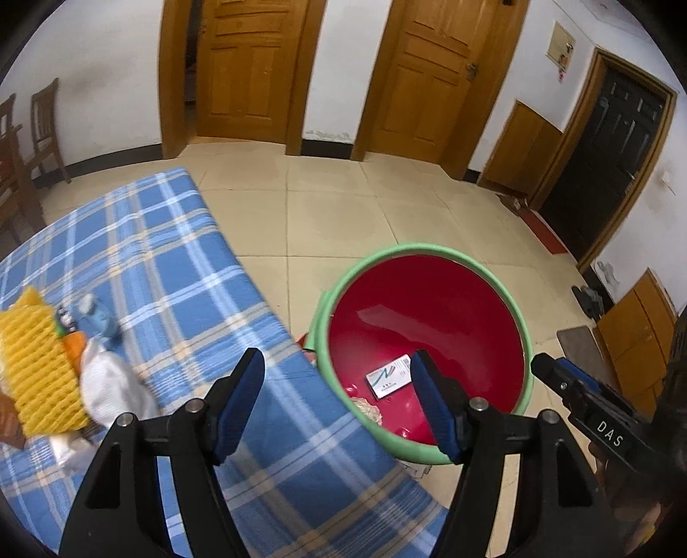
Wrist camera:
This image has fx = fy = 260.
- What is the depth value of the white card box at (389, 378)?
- 434 mm
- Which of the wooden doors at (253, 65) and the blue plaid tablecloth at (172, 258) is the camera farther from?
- The wooden doors
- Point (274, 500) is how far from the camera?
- 110 mm
